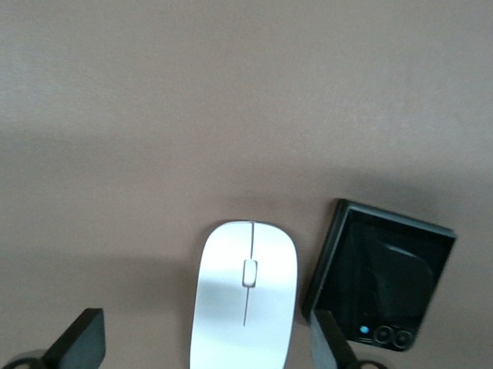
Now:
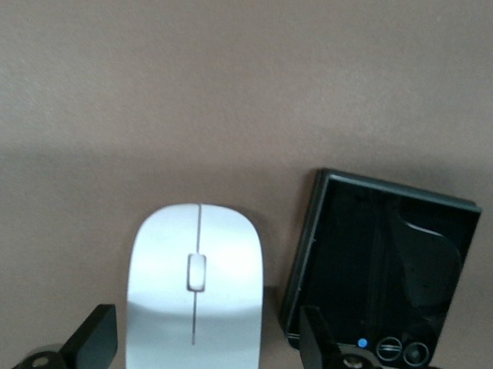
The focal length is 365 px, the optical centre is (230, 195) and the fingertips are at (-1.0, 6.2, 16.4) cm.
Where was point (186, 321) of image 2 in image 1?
[240, 307]
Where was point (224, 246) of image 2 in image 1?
[271, 255]
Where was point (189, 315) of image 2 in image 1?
[243, 303]
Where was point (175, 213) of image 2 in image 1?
[235, 227]
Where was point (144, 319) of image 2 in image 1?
[209, 304]
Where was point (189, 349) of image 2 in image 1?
[241, 329]
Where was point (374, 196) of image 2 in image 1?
[380, 223]
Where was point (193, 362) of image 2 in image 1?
[243, 339]
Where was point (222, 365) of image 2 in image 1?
[263, 342]
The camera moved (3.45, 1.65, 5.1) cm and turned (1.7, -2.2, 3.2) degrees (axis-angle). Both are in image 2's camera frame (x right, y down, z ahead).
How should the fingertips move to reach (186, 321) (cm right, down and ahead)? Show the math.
Same point in image 1: (240, 307)
Lens distortion: small
Without the rotation = (240, 307) rotated by (-1.7, 2.2, -3.2) degrees = (261, 318)
Shift in x = 261 − 186 = 75 px
Pixels from centre = 261 − 230 = 31 px
Depth = (focal length × move right − pixels from centre × move ahead) / shift = (365 × 3.45 − 31 × 5.1) / 75 = (1259.25 − 158.1) / 75 = 1101.15 / 75 = 14.7 cm
Right of the camera = (x − centre x) × depth / focal length = (186 − 230) × 14.7 / 365 = -1.8 cm
Down from the camera = (y − centre y) × depth / focal length = (321 − 195) × 14.7 / 365 = 5.1 cm
Offset = (right, down, depth) − fingertips = (-1.8, 5.1, 14.7) − (-1.0, 6.2, 16.4) = (-0.8, -1.1, -1.7) cm
Would the fingertips close on that exact spot? maybe
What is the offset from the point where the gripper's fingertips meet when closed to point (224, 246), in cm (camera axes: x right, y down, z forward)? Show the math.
Same point in image 1: (271, 255)
Lens distortion: small
Without the rotation = (271, 255) rotated by (-1.7, 2.2, -3.2) degrees = (289, 264)
Shift in x = 289 − 224 = 65 px
Pixels from centre = 289 − 230 = 59 px
Depth = (focal length × move right − pixels from centre × move ahead) / shift = (365 × 3.45 − 59 × 5.1) / 65 = (1259.25 − 300.9) / 65 = 958.35 / 65 = 14.7 cm
Right of the camera = (x − centre x) × depth / focal length = (224 − 230) × 14.7 / 365 = -0.2 cm
Down from the camera = (y − centre y) × depth / focal length = (246 − 195) × 14.7 / 365 = 2.1 cm
Offset = (right, down, depth) − fingertips = (-0.2, 2.1, 14.7) − (-1.0, 6.2, 16.4) = (0.8, -4.1, -1.7) cm
Would the fingertips close on that exact spot? no
